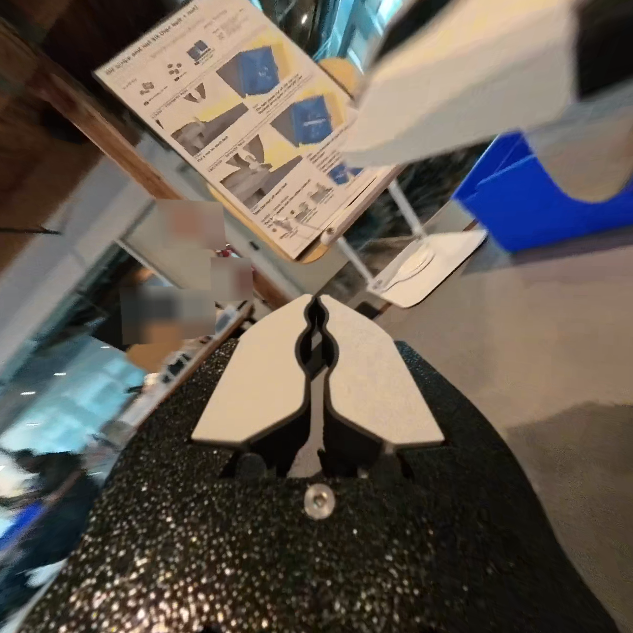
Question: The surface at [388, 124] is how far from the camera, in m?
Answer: 0.06 metres.

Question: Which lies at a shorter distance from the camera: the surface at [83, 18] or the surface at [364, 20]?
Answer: The surface at [83, 18].

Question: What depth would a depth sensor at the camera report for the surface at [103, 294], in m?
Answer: 3.78 metres.

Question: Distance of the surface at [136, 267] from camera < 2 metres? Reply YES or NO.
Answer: NO.

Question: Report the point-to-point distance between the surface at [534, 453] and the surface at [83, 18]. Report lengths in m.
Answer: 4.14 metres.

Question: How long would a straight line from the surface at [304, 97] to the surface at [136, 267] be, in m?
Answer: 4.19 metres.

